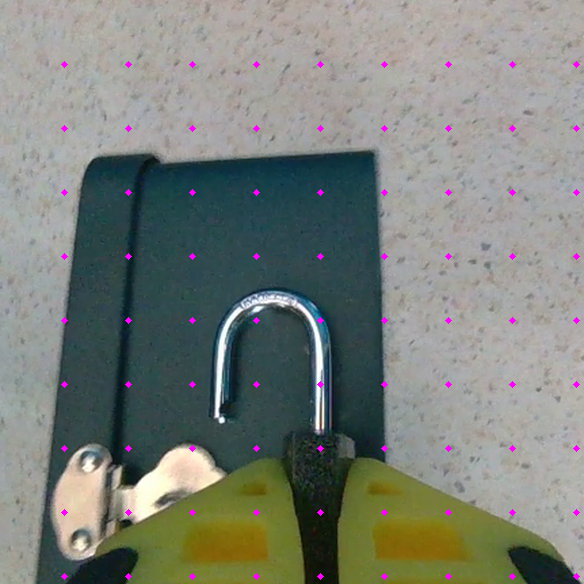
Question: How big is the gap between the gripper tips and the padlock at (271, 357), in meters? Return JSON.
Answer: {"result_m": 0.034}

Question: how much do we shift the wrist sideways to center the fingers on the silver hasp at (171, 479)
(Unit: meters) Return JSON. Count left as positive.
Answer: {"left_m": 0.032}

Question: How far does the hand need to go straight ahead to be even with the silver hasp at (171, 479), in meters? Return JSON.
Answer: {"result_m": 0.016}

